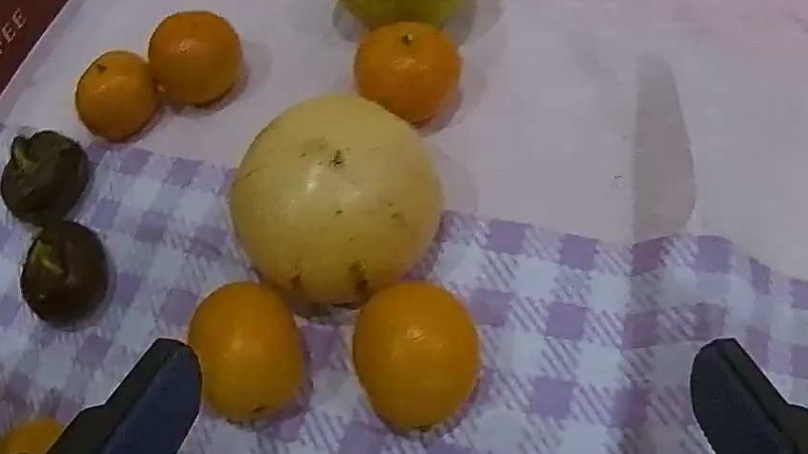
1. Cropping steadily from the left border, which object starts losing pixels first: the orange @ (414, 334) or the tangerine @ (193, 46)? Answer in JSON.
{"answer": "the tangerine"}
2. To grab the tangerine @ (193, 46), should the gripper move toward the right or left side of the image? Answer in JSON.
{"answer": "left"}
